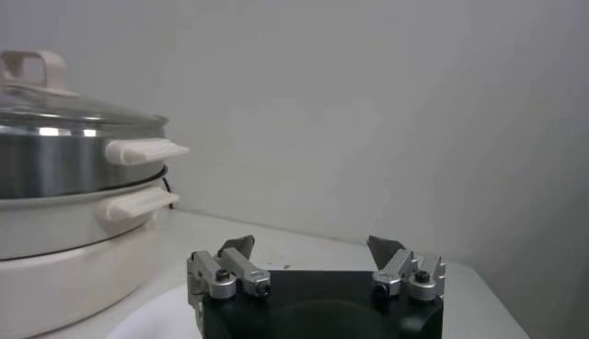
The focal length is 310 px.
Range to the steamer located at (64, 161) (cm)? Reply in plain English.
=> The depth is 27.7 centimetres.
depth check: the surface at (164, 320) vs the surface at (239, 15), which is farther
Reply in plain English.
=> The farther one is the surface at (239, 15).
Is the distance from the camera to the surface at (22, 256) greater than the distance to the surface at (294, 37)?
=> no
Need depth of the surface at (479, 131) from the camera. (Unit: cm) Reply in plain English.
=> 53.7 centimetres.
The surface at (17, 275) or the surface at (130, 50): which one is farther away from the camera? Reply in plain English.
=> The surface at (130, 50), by depth.
